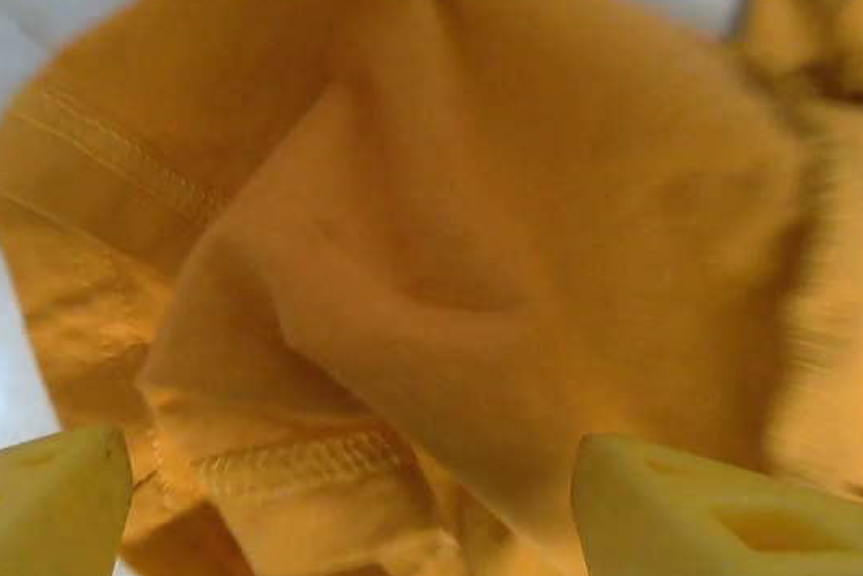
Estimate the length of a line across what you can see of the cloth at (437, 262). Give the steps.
Real size ≈ 17.5 cm
Opposite edges: (10, 262), (858, 262)
Size in the image = 858 - 10 = 848 px
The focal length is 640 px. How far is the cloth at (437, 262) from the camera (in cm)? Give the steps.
Distance from the camera = focal length × real size / size in the image = 640 × 17.5 / 848 = 13.2 cm
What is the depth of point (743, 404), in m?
0.126
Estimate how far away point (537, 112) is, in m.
0.130
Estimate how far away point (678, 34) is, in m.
0.132
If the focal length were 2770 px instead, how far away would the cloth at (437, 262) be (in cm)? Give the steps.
Distance from the camera = focal length × real size / size in the image = 2770 × 17.5 / 848 = 57.2 cm
